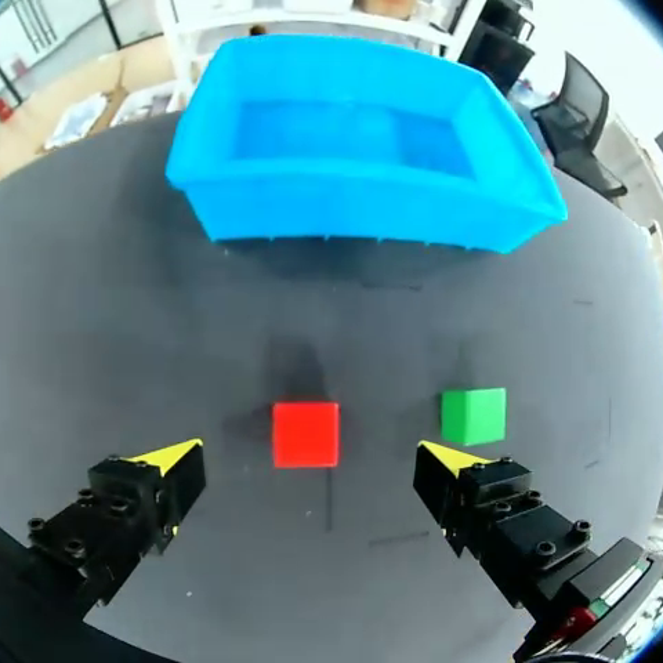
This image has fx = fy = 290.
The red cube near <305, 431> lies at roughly 129mm from the camera.
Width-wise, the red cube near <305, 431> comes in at 31mm.
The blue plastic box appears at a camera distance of 192mm.
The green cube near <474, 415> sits 136mm from the camera.
